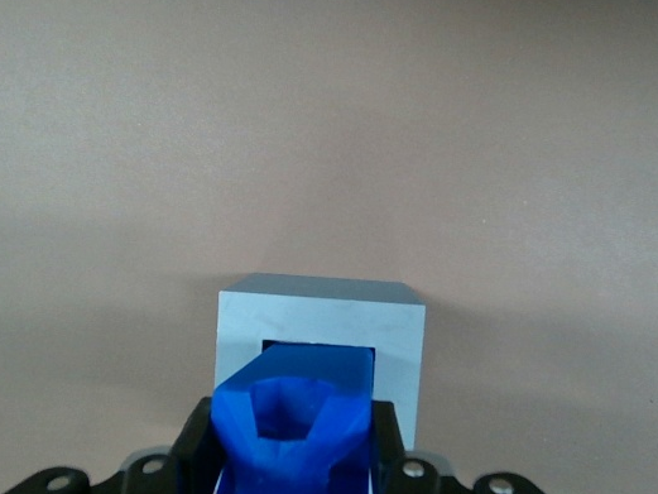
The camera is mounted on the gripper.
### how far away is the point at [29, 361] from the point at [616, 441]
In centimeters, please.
roughly 36.0 cm

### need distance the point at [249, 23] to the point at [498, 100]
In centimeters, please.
roughly 15.2 cm

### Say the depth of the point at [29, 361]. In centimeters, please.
roughly 29.4 cm

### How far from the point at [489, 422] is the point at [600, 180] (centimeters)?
roughly 15.9 cm

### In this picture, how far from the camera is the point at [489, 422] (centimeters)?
roughly 29.2 cm

